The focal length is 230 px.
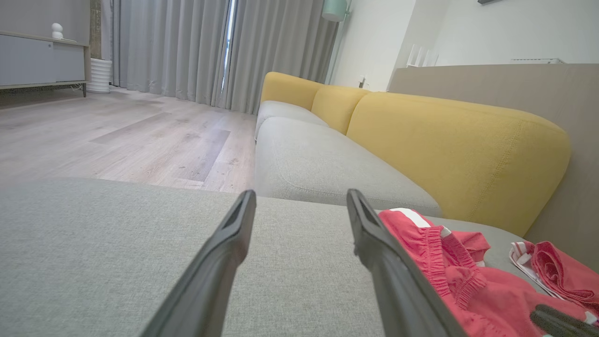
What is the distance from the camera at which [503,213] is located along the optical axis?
2.275ft

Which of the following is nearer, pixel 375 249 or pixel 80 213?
pixel 375 249

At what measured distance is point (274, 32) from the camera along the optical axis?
3.115 metres

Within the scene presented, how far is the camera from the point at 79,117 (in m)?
1.604

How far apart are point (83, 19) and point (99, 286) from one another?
3.334 meters

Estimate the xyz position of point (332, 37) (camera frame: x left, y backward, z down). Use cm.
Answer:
(-46.3, -326.3, -205.3)

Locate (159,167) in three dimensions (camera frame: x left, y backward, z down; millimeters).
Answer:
(752, -1213, -62)

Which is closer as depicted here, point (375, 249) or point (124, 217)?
point (375, 249)

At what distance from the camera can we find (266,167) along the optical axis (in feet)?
2.542

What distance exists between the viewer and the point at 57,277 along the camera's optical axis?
18.4cm

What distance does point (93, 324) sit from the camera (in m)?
0.159

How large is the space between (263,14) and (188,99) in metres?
1.548

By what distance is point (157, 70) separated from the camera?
9.975ft

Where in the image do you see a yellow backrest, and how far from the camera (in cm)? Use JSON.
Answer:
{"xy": [449, 141], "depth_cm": 80.3}

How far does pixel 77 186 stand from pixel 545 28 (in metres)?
1.853

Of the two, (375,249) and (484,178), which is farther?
(484,178)

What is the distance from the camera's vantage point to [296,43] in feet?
10.538

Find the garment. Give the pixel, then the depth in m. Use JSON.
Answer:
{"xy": [449, 276], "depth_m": 0.241}

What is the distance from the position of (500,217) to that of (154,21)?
391.1 cm
